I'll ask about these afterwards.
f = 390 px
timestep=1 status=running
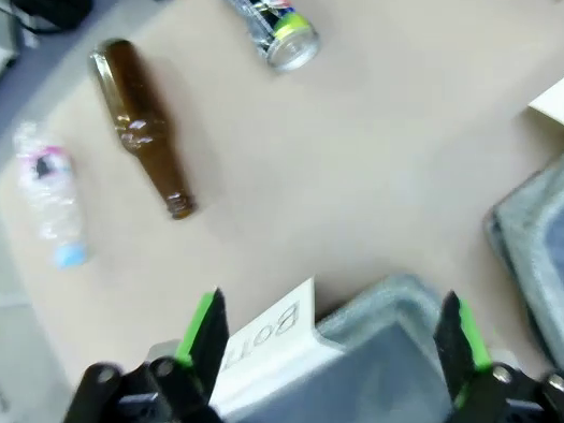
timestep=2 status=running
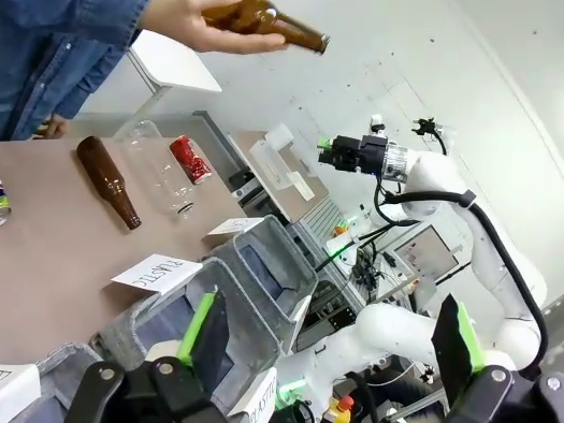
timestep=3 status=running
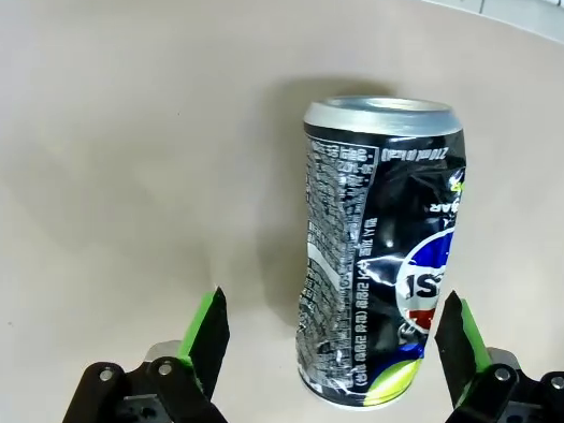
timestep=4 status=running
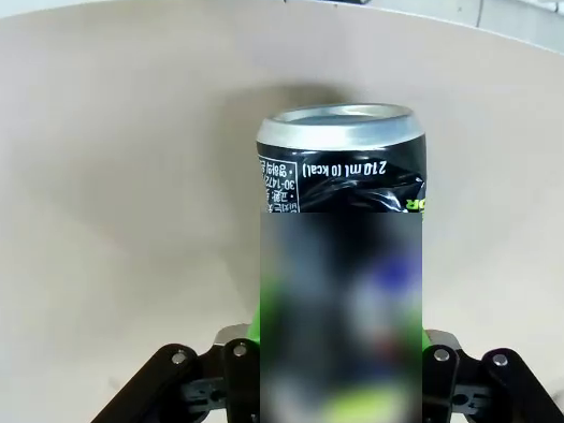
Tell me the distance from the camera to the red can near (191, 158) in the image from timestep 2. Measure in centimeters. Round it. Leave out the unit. 99
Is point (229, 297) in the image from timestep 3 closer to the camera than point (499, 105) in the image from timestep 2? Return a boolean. True
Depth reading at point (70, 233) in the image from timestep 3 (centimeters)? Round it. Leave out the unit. 14
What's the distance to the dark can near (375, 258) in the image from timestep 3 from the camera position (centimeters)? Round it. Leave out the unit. 12
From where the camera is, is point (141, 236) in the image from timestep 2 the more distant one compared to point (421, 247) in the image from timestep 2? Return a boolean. False
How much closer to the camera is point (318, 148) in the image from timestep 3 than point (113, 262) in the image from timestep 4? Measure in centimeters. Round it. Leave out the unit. 4
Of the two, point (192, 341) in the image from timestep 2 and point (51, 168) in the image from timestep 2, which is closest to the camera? point (192, 341) in the image from timestep 2
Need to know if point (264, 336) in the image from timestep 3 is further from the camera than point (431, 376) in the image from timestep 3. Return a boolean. False
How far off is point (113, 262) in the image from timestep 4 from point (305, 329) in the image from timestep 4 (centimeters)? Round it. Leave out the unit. 10
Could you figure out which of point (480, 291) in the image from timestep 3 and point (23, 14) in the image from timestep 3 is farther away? point (480, 291) in the image from timestep 3
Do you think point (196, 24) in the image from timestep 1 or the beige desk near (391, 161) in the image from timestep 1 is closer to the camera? beige desk near (391, 161) in the image from timestep 1
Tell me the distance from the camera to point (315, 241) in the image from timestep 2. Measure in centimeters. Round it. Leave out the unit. 195
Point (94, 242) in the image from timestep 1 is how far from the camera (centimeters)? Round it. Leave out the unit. 40
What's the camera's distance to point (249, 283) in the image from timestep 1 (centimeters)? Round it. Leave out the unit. 35
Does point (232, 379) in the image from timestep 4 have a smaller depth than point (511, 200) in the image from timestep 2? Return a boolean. True
